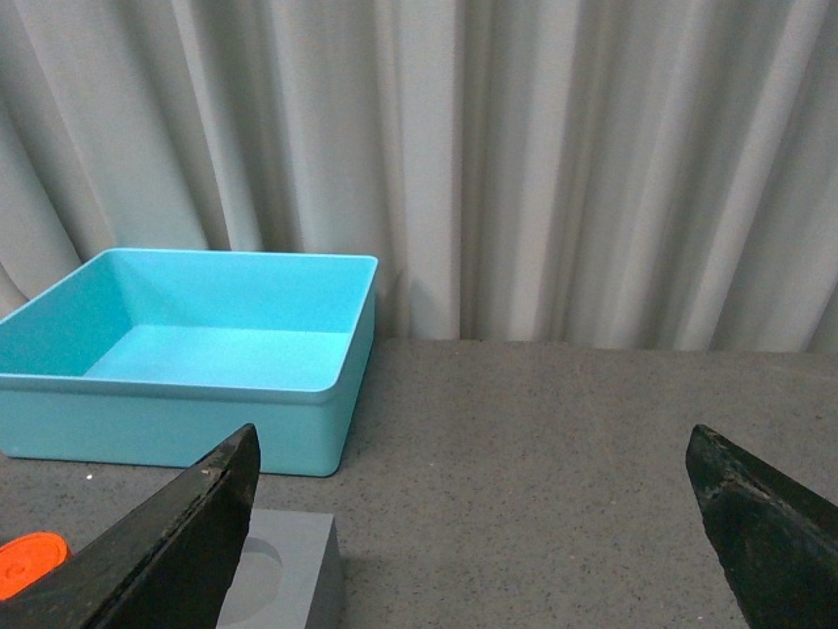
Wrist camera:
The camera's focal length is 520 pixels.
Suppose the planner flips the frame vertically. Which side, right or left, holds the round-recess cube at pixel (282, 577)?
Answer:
left
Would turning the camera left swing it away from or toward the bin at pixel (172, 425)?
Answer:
toward
